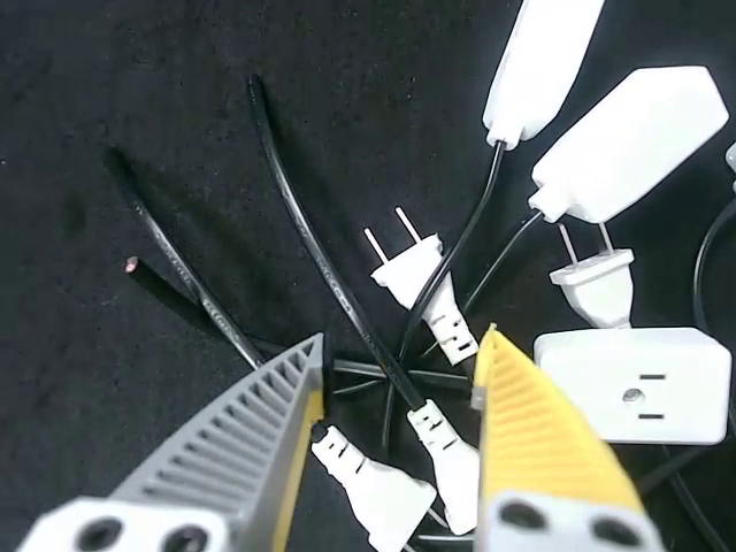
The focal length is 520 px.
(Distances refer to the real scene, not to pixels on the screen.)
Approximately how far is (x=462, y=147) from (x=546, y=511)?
0.130 meters

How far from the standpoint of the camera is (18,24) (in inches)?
7.56

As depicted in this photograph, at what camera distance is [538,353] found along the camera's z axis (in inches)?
6.17

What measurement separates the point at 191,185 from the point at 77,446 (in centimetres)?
9.6

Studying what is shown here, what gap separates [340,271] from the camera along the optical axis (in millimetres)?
178

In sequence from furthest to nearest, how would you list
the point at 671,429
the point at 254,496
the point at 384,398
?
the point at 384,398
the point at 671,429
the point at 254,496

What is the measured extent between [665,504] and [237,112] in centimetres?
19.2

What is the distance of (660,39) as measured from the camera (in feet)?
0.595

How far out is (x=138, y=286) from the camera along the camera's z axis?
0.593 feet

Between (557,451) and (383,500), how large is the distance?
0.074m

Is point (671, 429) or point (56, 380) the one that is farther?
point (56, 380)

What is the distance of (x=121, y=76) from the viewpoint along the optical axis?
188 millimetres

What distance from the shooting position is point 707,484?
0.166 m

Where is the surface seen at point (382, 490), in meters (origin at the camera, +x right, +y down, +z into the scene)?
(0.008, 0.063, 0.151)

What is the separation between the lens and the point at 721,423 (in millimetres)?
144

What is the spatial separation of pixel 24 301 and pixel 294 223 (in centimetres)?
9.9

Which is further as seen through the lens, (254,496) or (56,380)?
(56,380)

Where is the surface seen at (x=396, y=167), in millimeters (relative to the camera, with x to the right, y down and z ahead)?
(14, -35, 181)

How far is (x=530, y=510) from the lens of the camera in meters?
0.076

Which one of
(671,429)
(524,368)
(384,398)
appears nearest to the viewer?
(524,368)

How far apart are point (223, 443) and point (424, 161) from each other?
4.75 inches

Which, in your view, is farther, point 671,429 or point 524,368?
point 671,429

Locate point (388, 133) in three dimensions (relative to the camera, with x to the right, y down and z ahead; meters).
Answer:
(0.011, -0.047, 0.182)
